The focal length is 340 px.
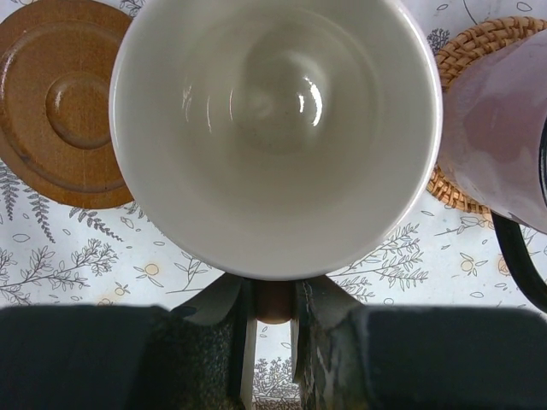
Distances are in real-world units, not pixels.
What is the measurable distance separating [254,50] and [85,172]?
12.1 centimetres

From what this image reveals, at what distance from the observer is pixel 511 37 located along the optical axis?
0.175 meters

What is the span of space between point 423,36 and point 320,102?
0.062 m

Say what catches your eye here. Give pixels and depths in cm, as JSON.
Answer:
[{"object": "grey-purple cup", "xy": [496, 128], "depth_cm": 12.6}]

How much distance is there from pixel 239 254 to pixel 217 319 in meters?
0.026

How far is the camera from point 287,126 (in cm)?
15.3

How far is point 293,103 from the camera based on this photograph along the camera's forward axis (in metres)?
0.150

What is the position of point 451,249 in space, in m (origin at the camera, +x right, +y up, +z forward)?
(0.112, -0.026, 0.212)

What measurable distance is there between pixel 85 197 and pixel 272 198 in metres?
0.130

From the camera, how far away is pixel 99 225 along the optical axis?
0.206 m

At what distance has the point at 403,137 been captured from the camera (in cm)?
9.7

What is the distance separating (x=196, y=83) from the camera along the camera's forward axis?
0.110m

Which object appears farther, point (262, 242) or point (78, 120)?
point (78, 120)

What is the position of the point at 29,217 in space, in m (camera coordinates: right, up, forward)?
(-0.152, -0.005, 0.204)

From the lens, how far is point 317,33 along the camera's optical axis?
0.120 meters

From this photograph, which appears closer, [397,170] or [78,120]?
[397,170]

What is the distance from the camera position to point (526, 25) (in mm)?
174

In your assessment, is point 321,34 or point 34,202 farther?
point 34,202
